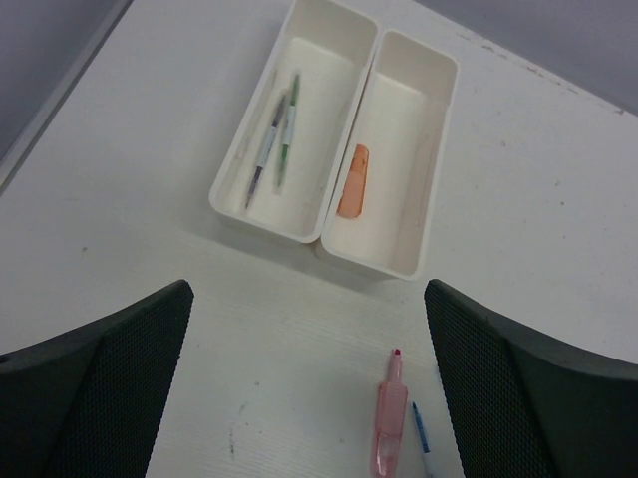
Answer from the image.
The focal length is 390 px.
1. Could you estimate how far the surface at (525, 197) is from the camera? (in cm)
Roughly 48.6 cm from the viewpoint.
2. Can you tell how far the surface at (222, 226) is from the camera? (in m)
0.374 m from the camera.
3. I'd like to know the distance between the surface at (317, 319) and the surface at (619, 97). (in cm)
Somewhere around 59.2 cm.
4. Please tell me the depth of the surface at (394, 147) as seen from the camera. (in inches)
Looks like 17.7 in.
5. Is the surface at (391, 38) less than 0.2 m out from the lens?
no
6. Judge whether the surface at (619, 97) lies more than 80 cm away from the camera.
no
